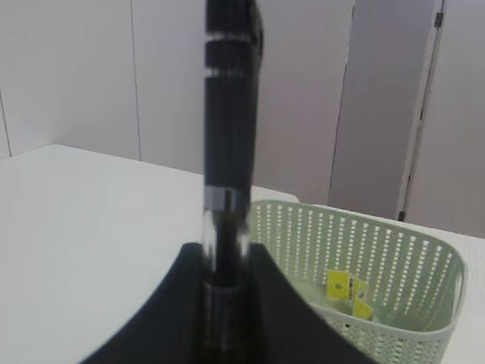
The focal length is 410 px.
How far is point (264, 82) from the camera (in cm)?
167.0
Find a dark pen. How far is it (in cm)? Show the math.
Pixel: (230, 145)
Endpoints: (204, 178), (251, 180)
Apparent span = √((251 - 204)² + (180 - 178)²) = 47 px
Actual span ≈ 1.0 cm
Distance = focal length × actual span / apparent span = 410 × 1.0 / 47 = 8.7 cm
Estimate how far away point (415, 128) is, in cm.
142.5
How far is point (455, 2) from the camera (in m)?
1.269
